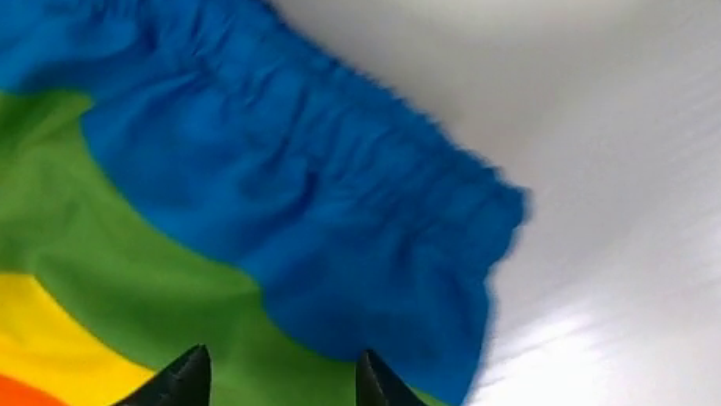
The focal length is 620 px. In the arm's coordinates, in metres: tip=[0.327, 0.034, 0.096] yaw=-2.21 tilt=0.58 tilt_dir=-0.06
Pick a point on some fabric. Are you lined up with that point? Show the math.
Fabric: pixel (108, 173)
Going straight down, the gripper lands at: (318, 315)
Gap right in the picture ≈ -0.065 m
Gap up in the picture ≈ 0.035 m
Picture right, in the arm's axes = (cos(yaw), sin(yaw)) = (cos(-2.21), sin(-2.21)) = (-0.597, -0.803)
Picture up, in the arm's axes = (-sin(yaw), cos(yaw)) = (0.803, -0.597)
Move = gap right × picture right + gap up × picture up = -0.065 × (-0.597, -0.803) + 0.035 × (0.803, -0.597) = (0.067, 0.031) m
Goal = tip + move = (0.327, 0.034) + (0.067, 0.031) = (0.394, 0.065) m
Distance to move = √(0.067² + 0.031²) = 0.074 m
Lined up (within 0.02 m)? 0.074 ≥ 0.02, so no
